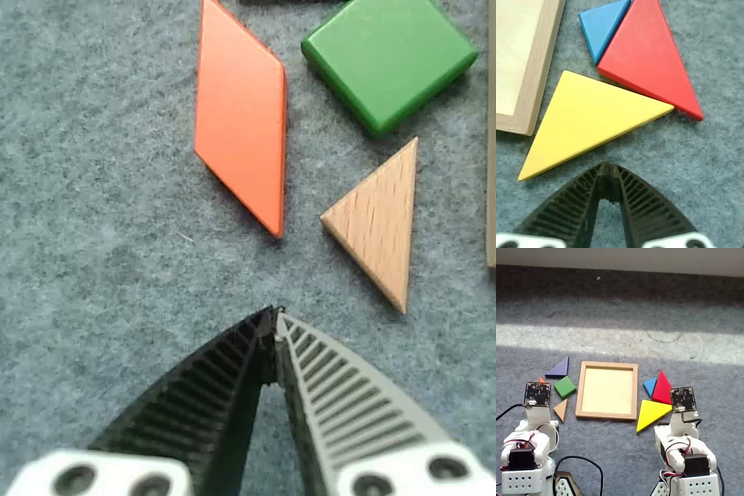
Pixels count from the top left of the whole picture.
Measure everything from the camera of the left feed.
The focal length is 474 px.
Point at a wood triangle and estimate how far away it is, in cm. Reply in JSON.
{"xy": [381, 225], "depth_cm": 12.9}
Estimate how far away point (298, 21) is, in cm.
14.6
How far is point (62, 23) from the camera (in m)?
0.15
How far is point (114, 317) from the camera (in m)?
0.14
